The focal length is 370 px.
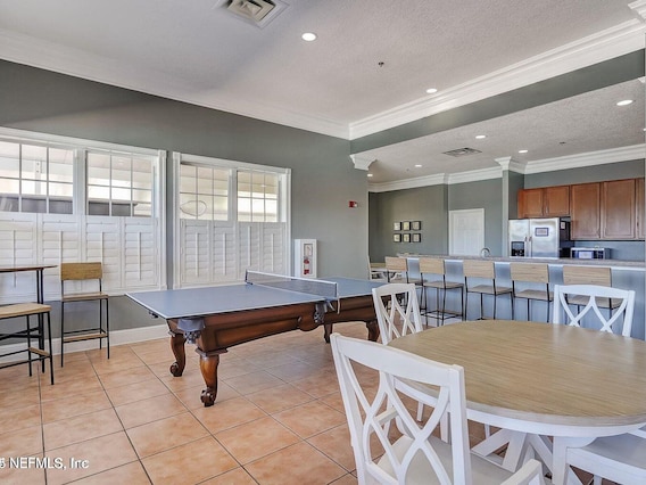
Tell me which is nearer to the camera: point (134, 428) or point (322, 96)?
point (134, 428)

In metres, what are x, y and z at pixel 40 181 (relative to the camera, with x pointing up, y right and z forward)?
(0.63, -2.95, 3.85)

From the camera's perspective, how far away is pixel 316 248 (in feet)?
19.4

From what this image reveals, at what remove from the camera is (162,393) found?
2.91 meters

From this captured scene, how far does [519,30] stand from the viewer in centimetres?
329

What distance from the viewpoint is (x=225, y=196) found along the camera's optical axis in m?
5.10

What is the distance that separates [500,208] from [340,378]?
7.44 metres

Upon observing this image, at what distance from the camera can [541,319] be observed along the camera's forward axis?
4322 mm

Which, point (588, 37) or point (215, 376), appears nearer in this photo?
point (215, 376)

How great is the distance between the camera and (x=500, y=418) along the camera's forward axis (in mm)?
1096

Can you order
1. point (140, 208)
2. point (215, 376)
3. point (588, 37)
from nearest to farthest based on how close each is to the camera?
point (215, 376) → point (588, 37) → point (140, 208)

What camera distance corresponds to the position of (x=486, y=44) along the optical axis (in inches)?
140

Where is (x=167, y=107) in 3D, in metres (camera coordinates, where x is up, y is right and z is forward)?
(1.67, -1.92, 4.56)

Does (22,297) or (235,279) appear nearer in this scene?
(22,297)

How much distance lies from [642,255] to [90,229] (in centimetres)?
809

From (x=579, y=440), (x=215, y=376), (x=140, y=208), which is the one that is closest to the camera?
(x=579, y=440)

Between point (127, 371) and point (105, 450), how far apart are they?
139cm

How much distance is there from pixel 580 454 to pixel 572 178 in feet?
22.4

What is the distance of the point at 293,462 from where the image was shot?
6.54ft

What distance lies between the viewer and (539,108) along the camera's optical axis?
13.2ft

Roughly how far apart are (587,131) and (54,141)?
21.4ft

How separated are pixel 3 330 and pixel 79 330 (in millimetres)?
626

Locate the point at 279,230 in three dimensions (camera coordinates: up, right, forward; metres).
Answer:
(0.18, -0.66, 5.55)
